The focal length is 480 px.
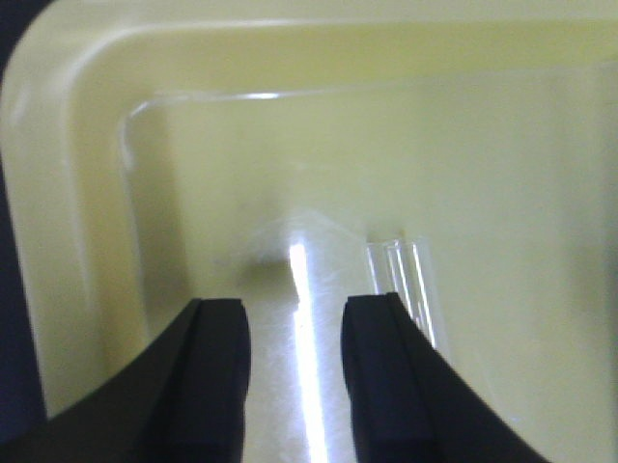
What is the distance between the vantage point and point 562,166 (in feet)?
0.718

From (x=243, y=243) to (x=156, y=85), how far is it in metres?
0.060

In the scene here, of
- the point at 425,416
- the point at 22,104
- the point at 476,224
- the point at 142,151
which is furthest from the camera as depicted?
the point at 476,224

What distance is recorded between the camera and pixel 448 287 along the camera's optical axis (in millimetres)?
199

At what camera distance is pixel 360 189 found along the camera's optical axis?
0.607ft

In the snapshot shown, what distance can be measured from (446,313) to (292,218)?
0.259ft

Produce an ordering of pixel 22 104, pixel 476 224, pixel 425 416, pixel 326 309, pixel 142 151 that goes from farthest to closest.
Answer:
1. pixel 476 224
2. pixel 326 309
3. pixel 142 151
4. pixel 22 104
5. pixel 425 416

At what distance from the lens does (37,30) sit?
11.8cm

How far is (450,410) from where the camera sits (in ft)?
0.236

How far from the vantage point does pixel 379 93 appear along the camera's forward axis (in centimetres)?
18.4

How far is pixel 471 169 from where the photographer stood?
0.203 meters

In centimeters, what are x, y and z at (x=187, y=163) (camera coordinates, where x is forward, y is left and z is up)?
(16.2, 3.8, 1.6)

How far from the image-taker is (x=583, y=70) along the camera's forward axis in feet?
0.721

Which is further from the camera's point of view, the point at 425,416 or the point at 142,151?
the point at 142,151

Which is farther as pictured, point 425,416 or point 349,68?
point 349,68

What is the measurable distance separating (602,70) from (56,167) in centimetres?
23.3

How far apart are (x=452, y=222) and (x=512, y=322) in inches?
2.11

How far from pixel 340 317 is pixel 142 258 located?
0.075 m

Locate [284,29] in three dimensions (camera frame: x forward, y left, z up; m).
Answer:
(0.141, 0.005, 0.054)

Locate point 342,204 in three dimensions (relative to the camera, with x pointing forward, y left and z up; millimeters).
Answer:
(182, -16, 2)

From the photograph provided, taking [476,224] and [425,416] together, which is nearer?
[425,416]

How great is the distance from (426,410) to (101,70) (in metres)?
0.114

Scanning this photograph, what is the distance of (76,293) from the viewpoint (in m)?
0.125
